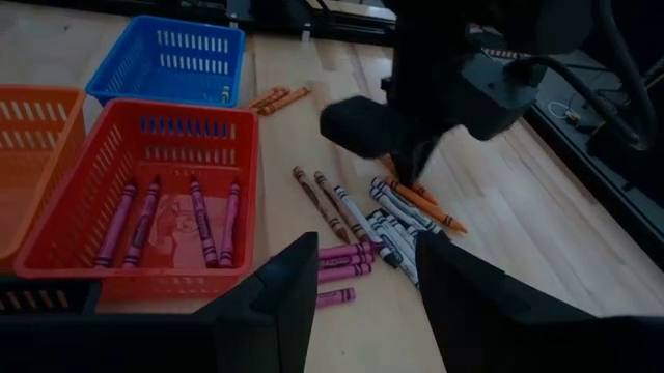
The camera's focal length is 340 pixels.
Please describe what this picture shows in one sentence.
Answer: A dark robotic gripper is positioned above a light wooden table on which crayons of several colours lie beside plastic baskets, while another dark mechanical device is visible above the crayons.
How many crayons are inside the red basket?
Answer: Four crayons
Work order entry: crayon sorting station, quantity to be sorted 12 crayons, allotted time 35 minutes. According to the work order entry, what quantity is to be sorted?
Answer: 12 crayons
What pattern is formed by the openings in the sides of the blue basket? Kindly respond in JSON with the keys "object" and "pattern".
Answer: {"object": "blue basket", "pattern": "rows of narrow vertical slots"}
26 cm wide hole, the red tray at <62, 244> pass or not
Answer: Yes.
